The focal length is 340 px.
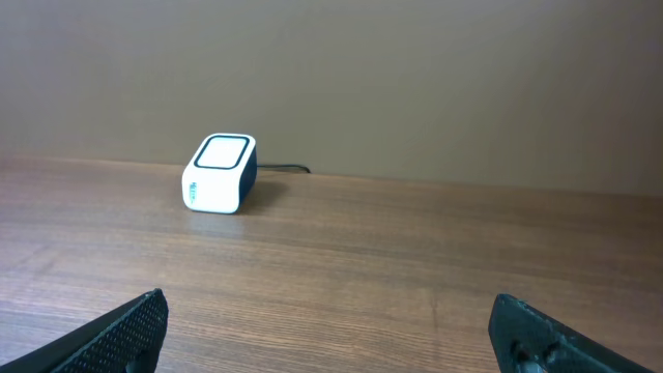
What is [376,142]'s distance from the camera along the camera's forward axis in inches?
23.63

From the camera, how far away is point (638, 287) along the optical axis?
0.373 metres

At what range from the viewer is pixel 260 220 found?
0.489 meters

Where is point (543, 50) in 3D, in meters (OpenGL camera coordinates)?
(0.322, 0.202, -0.498)

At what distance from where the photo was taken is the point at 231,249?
42.6cm

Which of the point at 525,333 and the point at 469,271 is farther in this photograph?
the point at 469,271

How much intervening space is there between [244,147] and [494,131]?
414 millimetres

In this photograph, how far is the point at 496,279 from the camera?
0.381 meters

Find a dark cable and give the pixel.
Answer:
(299,167)

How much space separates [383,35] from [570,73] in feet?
0.949

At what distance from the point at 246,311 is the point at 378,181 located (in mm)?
353

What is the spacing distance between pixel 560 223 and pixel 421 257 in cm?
24.6

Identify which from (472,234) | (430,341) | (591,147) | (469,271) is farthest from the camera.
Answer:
(591,147)

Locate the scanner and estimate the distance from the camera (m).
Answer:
(219, 173), 0.489 m

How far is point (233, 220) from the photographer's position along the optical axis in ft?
1.601

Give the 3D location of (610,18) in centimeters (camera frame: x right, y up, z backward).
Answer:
(39.8, 23.6, -47.0)

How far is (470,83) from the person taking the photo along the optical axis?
0.533m

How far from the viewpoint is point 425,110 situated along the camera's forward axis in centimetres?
56.3

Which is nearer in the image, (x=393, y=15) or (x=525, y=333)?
(x=525, y=333)
